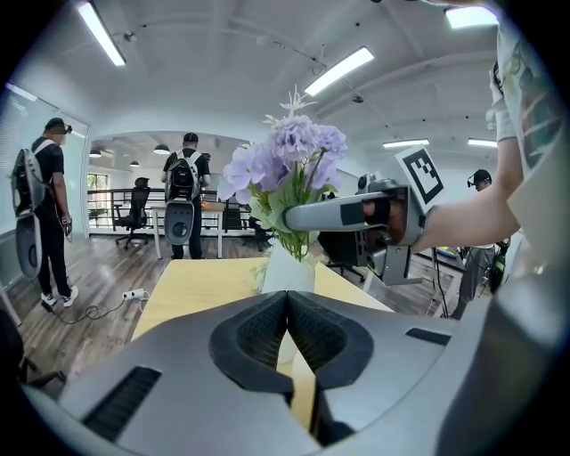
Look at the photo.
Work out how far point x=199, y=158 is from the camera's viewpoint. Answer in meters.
~1.28 metres
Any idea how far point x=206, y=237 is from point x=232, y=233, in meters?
~0.61 metres
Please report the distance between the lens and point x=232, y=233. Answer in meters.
~3.03 metres
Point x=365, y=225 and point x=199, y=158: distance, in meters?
~1.74 metres
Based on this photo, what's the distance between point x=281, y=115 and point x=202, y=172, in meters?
~3.00 metres
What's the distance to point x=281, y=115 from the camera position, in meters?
~3.00 metres
